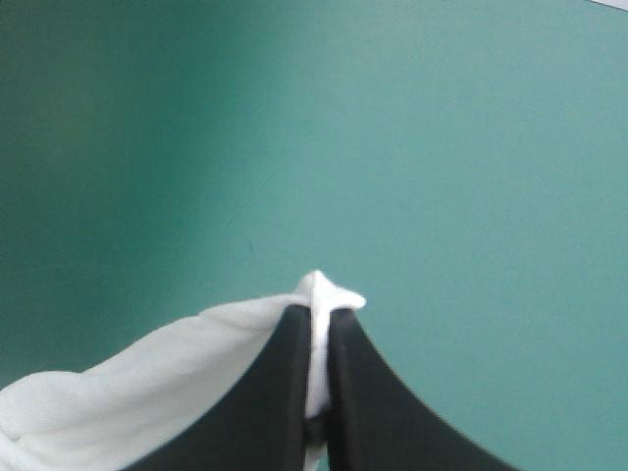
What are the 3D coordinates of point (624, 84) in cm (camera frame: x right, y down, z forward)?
(30.0, -12.3, 47.1)

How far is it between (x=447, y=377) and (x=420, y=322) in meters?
0.043

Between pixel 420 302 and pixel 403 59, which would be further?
pixel 403 59

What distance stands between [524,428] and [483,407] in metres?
0.031

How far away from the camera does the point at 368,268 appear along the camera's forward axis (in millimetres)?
382

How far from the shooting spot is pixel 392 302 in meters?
0.373

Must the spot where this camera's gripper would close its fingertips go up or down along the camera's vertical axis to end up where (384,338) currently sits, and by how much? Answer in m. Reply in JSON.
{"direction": "down", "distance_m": 0.062}

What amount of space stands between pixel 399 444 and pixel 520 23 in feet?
1.699

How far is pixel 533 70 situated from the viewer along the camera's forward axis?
0.470 metres

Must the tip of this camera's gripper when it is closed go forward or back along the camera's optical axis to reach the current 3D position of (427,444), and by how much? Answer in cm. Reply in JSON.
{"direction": "back", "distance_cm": 5.7}

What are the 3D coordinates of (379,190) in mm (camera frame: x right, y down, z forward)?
(56, -18, 409)

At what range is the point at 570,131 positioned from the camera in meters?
0.446

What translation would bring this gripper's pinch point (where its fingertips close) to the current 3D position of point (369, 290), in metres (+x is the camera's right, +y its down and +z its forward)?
(0.042, 0.029, 0.253)

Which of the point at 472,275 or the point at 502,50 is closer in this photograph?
the point at 472,275

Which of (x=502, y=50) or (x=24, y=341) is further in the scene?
(x=502, y=50)

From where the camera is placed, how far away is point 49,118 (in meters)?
0.409

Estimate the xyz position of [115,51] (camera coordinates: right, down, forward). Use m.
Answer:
(-0.178, -0.145, 0.441)

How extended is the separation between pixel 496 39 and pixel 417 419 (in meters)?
0.484

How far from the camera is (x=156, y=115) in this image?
419 millimetres

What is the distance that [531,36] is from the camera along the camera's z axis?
48.5cm

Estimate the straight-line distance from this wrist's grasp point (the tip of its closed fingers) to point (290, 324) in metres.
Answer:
0.020

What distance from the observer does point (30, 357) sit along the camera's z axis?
33.7cm

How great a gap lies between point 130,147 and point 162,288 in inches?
4.94

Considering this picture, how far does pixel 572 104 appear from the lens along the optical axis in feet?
1.502

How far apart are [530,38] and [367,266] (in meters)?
0.293
